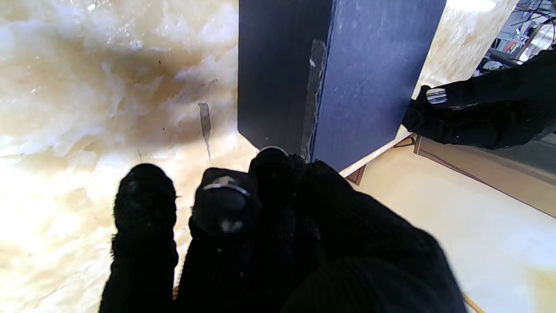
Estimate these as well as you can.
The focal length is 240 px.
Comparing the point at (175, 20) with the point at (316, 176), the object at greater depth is the point at (175, 20).
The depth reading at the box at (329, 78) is 134 mm.
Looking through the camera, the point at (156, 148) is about 195 mm away.
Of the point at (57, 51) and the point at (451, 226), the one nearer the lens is the point at (57, 51).
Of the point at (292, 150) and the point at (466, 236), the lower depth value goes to the point at (292, 150).
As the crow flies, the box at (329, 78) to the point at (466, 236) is 506 mm.
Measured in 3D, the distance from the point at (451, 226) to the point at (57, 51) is 617 mm.
